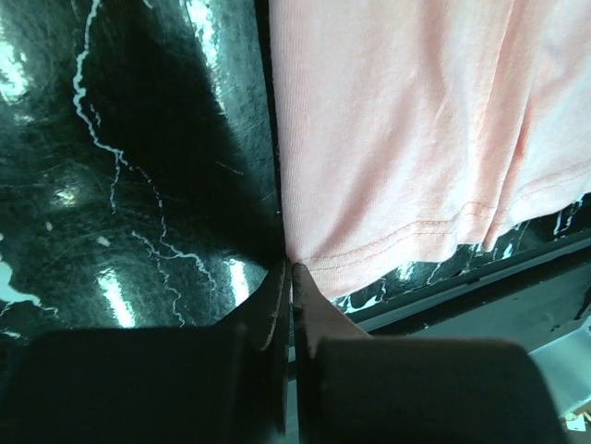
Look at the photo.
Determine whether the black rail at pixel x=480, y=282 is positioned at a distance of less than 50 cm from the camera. Yes.
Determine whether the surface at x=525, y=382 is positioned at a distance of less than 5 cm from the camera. Yes.
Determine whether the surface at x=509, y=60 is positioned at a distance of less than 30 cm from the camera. Yes.
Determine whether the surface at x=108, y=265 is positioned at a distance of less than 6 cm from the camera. No.
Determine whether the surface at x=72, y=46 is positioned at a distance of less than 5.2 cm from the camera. No.
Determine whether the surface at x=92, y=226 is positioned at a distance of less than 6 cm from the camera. No.
